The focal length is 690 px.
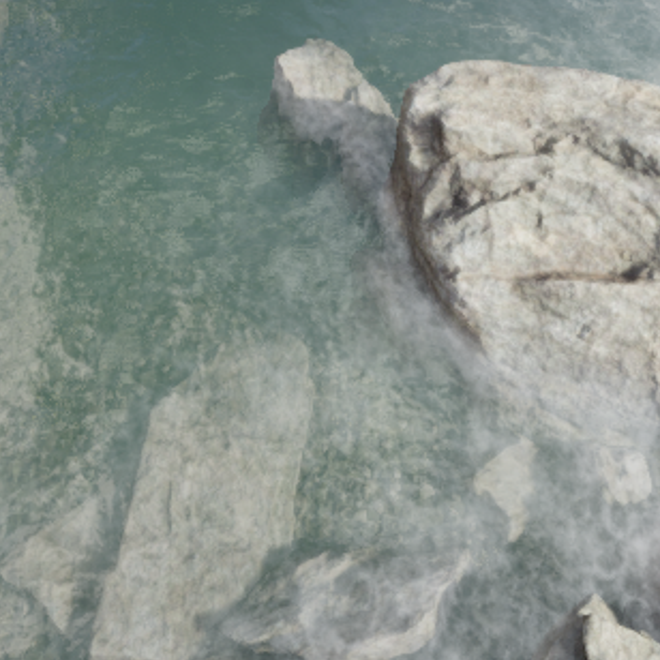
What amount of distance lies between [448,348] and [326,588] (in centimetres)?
345

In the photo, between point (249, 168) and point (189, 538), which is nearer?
point (189, 538)

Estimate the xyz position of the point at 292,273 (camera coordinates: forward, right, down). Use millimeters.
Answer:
(10989, -629, -977)

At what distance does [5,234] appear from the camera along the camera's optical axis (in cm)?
1067

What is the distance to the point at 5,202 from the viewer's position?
10727 millimetres

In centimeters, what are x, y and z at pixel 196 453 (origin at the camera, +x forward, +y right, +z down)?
(940, -181, 156)

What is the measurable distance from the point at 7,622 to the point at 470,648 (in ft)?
17.8

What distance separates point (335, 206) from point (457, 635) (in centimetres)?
645

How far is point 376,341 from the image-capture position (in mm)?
10258

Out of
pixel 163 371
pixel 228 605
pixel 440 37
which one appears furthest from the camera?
pixel 440 37

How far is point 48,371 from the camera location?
995 cm

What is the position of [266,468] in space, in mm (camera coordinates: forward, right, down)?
(9464, -871, 1750)

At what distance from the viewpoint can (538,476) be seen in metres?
9.65

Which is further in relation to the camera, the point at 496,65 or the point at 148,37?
the point at 148,37

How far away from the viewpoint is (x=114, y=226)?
11023mm

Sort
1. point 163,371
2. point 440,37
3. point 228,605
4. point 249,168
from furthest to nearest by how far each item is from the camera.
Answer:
point 440,37 > point 249,168 > point 163,371 > point 228,605

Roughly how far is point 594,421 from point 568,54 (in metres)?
8.04

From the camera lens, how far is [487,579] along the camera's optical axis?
8962mm

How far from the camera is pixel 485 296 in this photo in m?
8.70

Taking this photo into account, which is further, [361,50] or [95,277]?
[361,50]

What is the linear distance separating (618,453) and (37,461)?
7.62 m

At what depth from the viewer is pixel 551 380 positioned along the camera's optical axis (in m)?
9.32

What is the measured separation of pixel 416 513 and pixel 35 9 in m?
11.3
